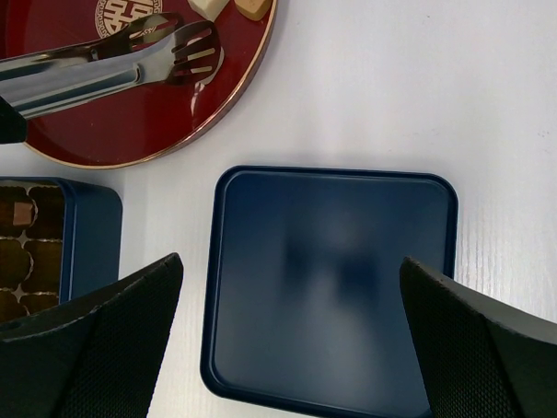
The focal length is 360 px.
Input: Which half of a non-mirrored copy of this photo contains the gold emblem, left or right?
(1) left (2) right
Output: 1
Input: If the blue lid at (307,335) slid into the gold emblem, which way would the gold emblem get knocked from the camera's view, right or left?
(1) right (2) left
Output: 2
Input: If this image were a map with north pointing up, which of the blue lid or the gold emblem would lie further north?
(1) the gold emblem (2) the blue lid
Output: 1
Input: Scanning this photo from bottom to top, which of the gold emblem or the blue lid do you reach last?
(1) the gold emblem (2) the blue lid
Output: 1
